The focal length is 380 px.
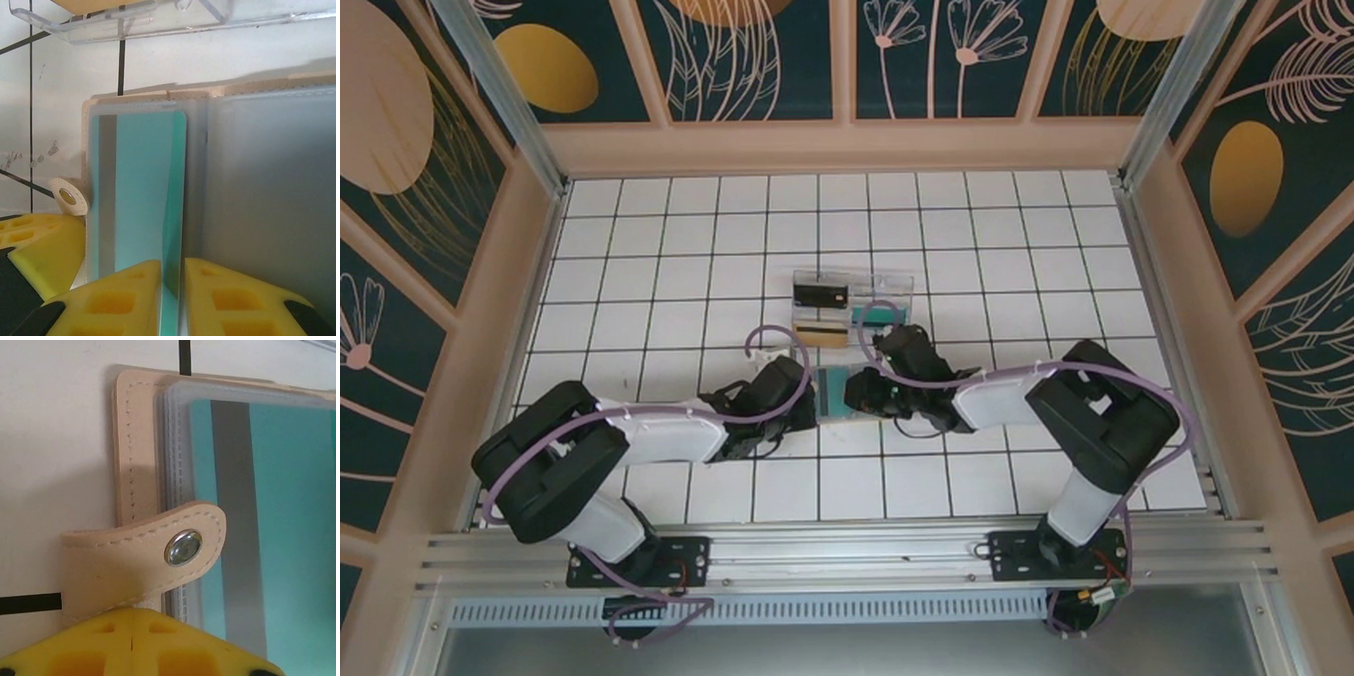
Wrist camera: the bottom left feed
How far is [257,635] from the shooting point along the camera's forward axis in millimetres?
104

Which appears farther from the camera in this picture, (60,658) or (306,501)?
(306,501)

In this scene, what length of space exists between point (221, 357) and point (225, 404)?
2.1cm

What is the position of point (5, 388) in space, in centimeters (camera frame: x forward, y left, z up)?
(8.5, 3.8, 2.8)

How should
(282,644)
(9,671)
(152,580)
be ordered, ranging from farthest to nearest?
(282,644), (152,580), (9,671)

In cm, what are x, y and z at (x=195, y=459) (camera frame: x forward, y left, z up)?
(9.7, -0.7, 1.2)

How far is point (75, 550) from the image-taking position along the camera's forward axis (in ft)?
0.272

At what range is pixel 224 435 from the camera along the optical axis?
0.334ft

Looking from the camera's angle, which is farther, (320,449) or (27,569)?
(320,449)

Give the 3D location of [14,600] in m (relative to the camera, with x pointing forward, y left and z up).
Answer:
(0.085, 0.035, -0.021)

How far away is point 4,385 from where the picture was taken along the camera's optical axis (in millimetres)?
85

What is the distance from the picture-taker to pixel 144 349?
0.103m

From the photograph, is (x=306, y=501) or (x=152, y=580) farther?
(x=306, y=501)

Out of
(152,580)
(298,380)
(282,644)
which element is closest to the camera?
(152,580)

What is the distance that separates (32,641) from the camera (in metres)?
0.087

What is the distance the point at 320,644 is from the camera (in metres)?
0.114

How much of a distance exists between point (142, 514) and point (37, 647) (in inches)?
1.63

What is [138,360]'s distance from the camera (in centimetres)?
10.2

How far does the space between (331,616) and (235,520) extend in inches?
1.71

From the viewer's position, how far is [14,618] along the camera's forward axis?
8.5cm

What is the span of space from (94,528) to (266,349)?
0.082 m

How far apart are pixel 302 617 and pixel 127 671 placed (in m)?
0.064
